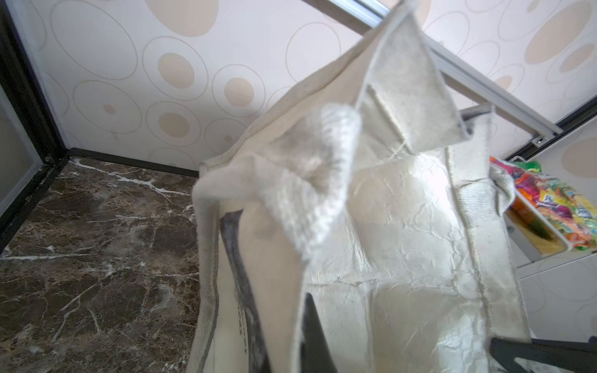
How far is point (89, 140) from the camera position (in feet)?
1.438

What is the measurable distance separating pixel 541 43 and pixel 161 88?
2.510 feet

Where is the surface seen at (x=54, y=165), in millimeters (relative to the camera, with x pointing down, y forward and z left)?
(-41, 419, 485)

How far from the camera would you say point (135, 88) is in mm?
382

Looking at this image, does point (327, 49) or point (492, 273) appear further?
point (327, 49)

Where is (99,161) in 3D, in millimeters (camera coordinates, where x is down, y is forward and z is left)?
(-49, 429, 404)

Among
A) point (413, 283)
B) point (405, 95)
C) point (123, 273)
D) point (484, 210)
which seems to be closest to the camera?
point (405, 95)

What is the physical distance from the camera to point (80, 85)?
36.5cm

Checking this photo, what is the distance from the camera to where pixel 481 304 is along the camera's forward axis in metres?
0.216

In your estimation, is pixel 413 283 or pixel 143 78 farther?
pixel 143 78

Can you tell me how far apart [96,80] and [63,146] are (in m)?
0.170

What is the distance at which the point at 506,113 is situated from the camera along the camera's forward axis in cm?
54.7

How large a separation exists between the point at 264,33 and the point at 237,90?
0.359 ft

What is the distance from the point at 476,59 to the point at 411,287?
18.39 inches

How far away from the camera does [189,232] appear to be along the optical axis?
42.5cm

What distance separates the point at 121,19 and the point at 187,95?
12.8 cm

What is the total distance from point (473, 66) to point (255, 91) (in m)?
0.465

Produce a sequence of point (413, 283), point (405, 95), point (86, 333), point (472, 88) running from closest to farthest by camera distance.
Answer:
1. point (405, 95)
2. point (413, 283)
3. point (86, 333)
4. point (472, 88)

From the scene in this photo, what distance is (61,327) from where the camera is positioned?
27.9 cm

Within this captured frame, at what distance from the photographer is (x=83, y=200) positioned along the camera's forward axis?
37.7cm

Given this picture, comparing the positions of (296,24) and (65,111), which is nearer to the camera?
(296,24)

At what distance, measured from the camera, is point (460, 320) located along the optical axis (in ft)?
0.733

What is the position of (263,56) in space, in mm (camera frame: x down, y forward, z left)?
(-221, 378, 58)
